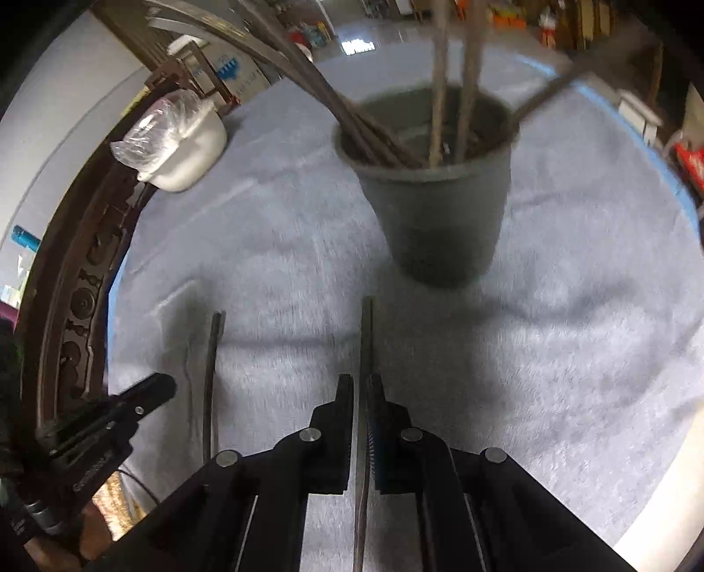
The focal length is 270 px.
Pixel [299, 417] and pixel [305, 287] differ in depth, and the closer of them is pixel [299, 417].
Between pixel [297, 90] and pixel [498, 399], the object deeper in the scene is pixel [297, 90].
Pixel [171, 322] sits 10 in from the camera.
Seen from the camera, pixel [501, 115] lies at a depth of 3 in.
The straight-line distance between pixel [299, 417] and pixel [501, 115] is 8 in.
